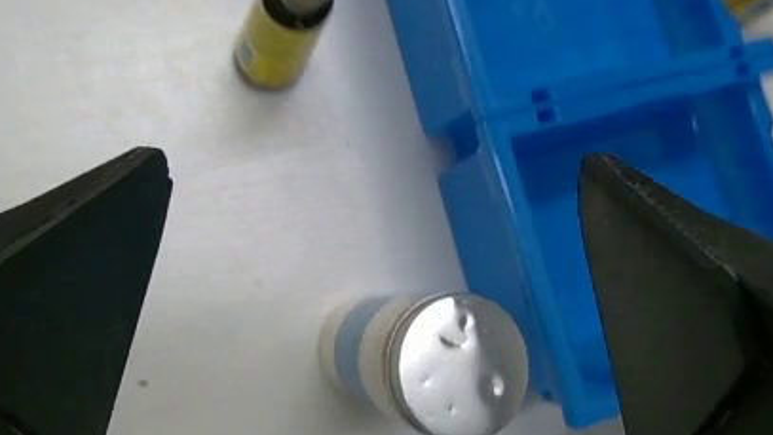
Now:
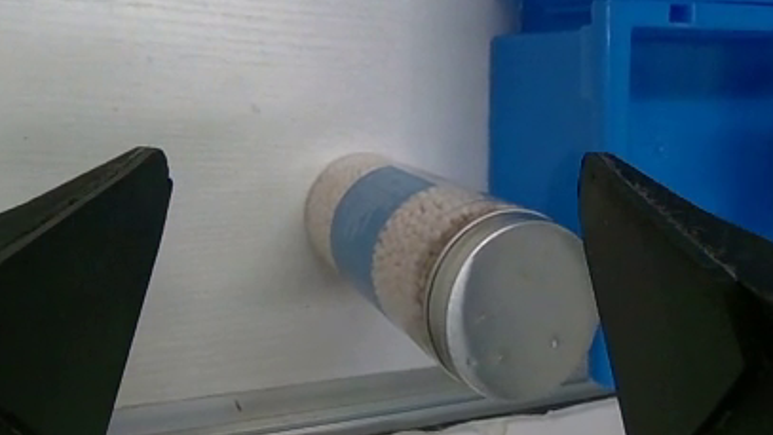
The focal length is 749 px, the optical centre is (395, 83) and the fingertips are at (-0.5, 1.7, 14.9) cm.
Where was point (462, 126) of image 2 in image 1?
[434, 253]
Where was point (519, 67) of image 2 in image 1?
[458, 193]
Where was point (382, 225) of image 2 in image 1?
[360, 339]
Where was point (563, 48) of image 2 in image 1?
[473, 168]
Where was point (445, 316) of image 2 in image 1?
[400, 387]
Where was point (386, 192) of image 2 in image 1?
[363, 316]
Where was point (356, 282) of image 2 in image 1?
[359, 394]
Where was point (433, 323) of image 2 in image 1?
[396, 396]
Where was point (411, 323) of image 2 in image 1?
[388, 404]
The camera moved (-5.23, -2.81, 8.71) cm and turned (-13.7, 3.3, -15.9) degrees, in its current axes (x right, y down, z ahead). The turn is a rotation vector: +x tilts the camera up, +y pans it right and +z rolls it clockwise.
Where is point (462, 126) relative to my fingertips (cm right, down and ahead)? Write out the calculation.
In image 1: (434, 253)
Lens distortion: small
Without the rotation = (434, 253) rotated by (13.7, -3.3, 15.9) degrees = (368, 71)
Disparity in x = 368 - 462 = -94 px
Pixels from centre = 368 - 395 = -27 px
Depth = (focal length * move right - pixels from centre * move ahead) / disparity = (749 * (-5.23) - (-27) * 8.71) / (-94) = (-3917.27 - (-235.17)) / (-94) = -3682.1 / (-94) = 39.2 cm
Right of the camera = (x - centre x) * depth / focal length = (462 - 395) * 39.2 / 749 = 3.5 cm
Down from the camera = (y - centre y) * depth / focal length = (126 - 83) * 39.2 / 749 = 2.3 cm
From the fingertips = (right, down, depth) - fingertips = (3.5, 2.3, 39.2) - (-0.5, 1.7, 14.9) = (4.0, 0.6, 24.3) cm
Would closing now pinch that exact spot? no
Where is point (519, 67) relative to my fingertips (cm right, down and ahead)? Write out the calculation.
In image 1: (458, 193)
Lens distortion: small
Without the rotation = (458, 193) rotated by (13.7, -3.3, 15.9) degrees = (407, 22)
Disparity in x = 407 - 519 = -112 px
Pixels from centre = 407 - 395 = 12 px
Depth = (focal length * move right - pixels from centre * move ahead) / disparity = (749 * (-5.23) - 12 * 8.71) / (-112) = (-3917.27 - 104.52) / (-112) = -4021.79 / (-112) = 35.9 cm
Right of the camera = (x - centre x) * depth / focal length = (519 - 395) * 35.9 / 749 = 5.9 cm
Down from the camera = (y - centre y) * depth / focal length = (67 - 83) * 35.9 / 749 = -0.8 cm
From the fingertips = (right, down, depth) - fingertips = (5.9, -0.8, 35.9) - (-0.5, 1.7, 14.9) = (6.4, -2.5, 21.0) cm
Would closing now pinch that exact spot? no
